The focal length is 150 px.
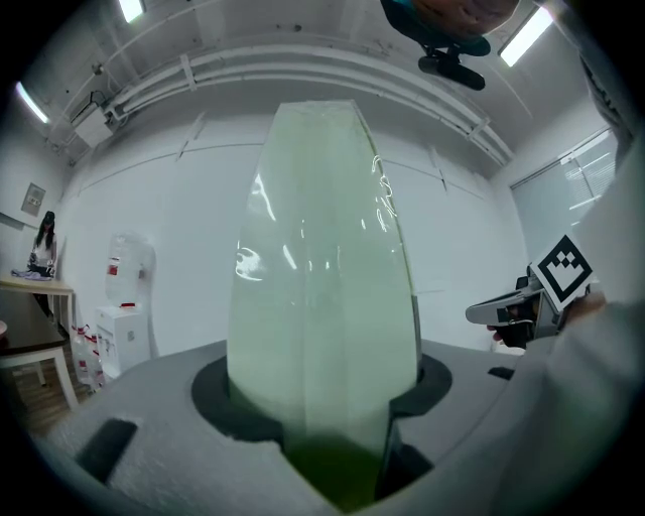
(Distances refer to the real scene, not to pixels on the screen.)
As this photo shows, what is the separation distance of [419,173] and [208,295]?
1.959 meters

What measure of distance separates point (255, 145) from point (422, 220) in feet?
4.880

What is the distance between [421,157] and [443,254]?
1076mm

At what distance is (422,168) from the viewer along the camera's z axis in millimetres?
1239

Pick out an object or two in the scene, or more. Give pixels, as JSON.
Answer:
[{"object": "panel", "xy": [323, 283]}]

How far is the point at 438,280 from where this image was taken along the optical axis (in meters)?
0.998

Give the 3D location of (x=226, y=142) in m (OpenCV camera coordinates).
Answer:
(-0.820, -0.974, 0.998)

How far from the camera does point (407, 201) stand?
1.102 m

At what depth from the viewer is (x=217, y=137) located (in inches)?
39.83

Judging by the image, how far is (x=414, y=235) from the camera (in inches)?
40.94

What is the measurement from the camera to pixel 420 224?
3.522 feet

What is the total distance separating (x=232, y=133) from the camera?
41.07 inches

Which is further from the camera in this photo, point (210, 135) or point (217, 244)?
point (210, 135)

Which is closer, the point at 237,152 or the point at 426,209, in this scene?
the point at 237,152

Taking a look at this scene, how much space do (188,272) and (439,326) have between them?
177.6 cm

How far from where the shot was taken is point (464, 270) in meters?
1.068

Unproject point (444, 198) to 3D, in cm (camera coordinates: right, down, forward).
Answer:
(120.9, -57.1, 120.6)

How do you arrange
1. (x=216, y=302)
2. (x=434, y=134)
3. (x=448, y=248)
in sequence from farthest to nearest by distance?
(x=434, y=134), (x=448, y=248), (x=216, y=302)
